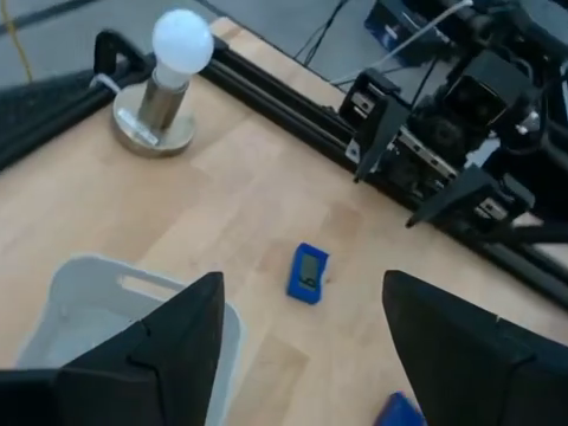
Question: Does the point at column 15, row 111 sit beyond the 500 mm mark from the camera? Answer yes or no.
Answer: Yes.

Question: Find the real distance, not the image one, between the point at column 498, row 258 and the point at column 201, row 369.
Answer: 587 mm.

Question: Does the point at column 270, row 352 or the point at column 201, row 369 sit farther from the camera?
Answer: The point at column 270, row 352.

Question: How much distance separates the camera from the point at column 326, row 373?
Answer: 374 mm.

Question: which is nearer, the point at column 498, row 258 or the point at column 208, row 19
Answer: The point at column 498, row 258.

Question: Report the depth value at the point at column 539, row 24.
Answer: 315 mm.

